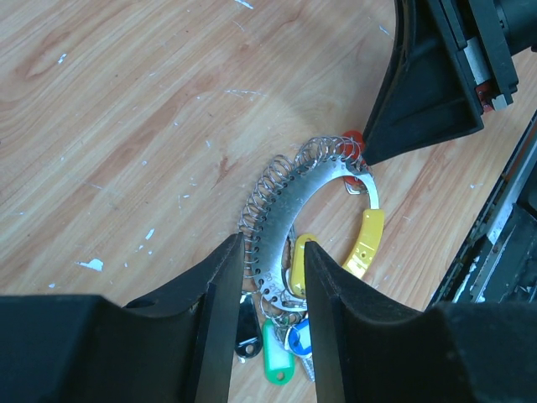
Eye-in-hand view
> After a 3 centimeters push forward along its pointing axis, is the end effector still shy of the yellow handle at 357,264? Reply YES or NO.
YES
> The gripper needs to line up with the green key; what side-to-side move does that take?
0.5 centimeters to the right
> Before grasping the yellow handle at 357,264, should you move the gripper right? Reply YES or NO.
YES
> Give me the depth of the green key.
roughly 23.6 centimeters
